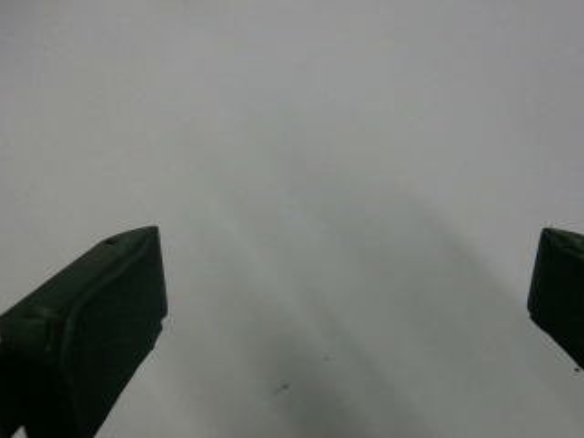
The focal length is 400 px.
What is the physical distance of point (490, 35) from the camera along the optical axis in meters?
0.220

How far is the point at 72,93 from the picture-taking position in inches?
7.58

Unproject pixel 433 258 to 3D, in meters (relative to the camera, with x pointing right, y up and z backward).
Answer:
(0.059, -0.016, -0.163)

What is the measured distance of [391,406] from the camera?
0.140 meters

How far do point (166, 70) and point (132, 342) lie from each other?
0.528ft

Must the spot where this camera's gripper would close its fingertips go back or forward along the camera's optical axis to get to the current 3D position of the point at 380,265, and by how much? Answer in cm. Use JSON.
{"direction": "forward", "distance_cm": 4.9}

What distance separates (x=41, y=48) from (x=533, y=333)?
0.262 m

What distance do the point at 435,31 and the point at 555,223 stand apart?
0.124m

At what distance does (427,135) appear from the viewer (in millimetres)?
189

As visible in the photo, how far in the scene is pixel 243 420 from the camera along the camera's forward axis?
13.7cm

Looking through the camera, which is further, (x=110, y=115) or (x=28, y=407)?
(x=110, y=115)

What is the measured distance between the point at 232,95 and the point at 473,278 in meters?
0.138

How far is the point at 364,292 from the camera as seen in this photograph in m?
0.156

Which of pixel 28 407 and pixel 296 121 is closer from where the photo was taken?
pixel 28 407

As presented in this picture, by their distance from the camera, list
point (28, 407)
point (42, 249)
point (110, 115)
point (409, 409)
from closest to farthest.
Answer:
point (28, 407)
point (409, 409)
point (42, 249)
point (110, 115)

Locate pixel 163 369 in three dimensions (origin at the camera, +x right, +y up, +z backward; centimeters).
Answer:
(-4.5, -5.3, -14.3)

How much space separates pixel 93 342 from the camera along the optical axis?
0.065 m

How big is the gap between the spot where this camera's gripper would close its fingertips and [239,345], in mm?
63

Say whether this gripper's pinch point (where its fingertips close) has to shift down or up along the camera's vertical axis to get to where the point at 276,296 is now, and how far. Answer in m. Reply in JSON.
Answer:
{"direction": "down", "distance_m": 0.024}

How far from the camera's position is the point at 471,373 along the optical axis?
14.5 cm

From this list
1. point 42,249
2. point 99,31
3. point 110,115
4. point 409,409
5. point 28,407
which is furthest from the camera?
point 99,31

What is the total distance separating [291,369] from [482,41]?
203 millimetres

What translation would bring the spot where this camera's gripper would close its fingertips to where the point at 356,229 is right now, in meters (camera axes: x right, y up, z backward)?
(0.013, 0.002, -0.056)

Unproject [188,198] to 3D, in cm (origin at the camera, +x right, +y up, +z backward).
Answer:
(-4.3, 0.9, -17.1)

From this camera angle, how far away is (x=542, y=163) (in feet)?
0.606

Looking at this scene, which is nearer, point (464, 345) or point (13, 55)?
point (464, 345)

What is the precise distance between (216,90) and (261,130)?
0.108 feet
